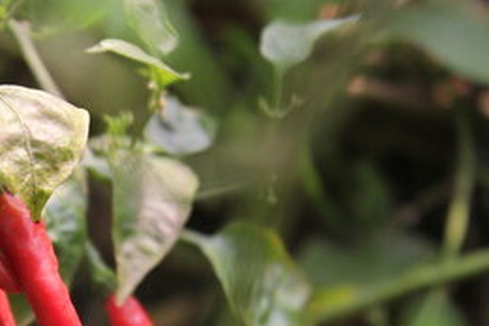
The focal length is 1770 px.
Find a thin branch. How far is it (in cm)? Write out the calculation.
Position in the image: (459, 188)
Edges: (454, 255), (465, 115)
Span in the image = sqrt((465 - 454)**2 + (255 - 115)**2) = 140 px
True span ~ 4.1 cm
Distance = focal length * true span / span in the image = 1770 * 4.1 / 140 = 51.8 cm
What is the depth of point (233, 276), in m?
0.354
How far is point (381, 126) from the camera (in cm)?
53.0
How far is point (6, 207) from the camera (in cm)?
29.4
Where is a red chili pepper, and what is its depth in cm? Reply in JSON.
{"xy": [40, 281], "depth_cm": 30.1}
